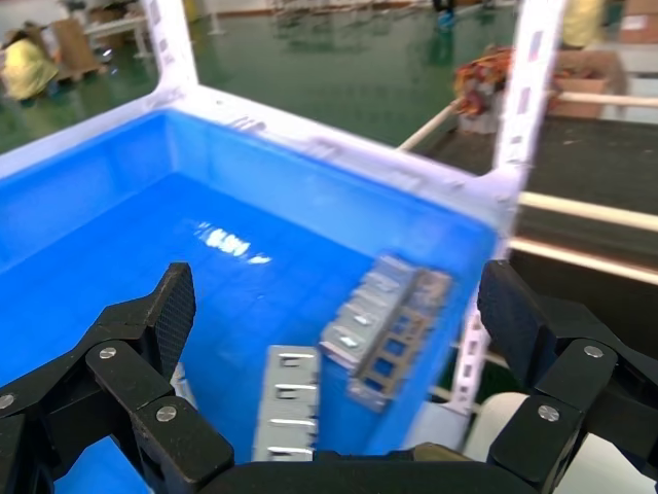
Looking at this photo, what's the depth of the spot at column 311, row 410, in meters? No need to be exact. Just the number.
0.28
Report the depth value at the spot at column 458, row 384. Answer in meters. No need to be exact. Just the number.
0.68
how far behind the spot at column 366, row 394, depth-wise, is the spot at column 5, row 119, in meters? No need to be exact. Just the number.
3.04
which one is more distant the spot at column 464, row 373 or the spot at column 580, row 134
spot at column 580, row 134
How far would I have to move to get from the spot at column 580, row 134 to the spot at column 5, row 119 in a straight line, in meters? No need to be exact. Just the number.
3.86
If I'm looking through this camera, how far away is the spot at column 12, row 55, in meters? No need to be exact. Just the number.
3.46
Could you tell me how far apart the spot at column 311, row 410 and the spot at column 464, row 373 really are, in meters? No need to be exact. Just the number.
0.45
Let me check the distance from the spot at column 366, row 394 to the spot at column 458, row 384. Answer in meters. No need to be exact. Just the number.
0.43
